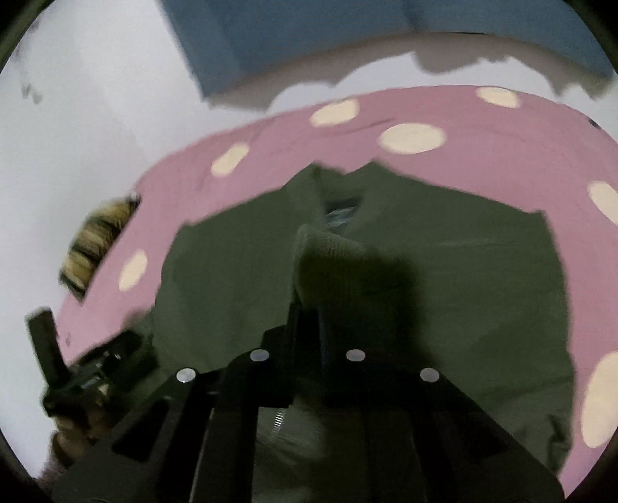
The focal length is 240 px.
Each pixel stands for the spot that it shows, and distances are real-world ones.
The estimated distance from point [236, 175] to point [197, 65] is 21 in.
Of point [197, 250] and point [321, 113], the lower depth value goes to point [197, 250].
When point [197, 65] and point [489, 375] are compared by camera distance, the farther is point [197, 65].
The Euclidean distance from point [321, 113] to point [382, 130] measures 7 in.
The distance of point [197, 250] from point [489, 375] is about 14 in.
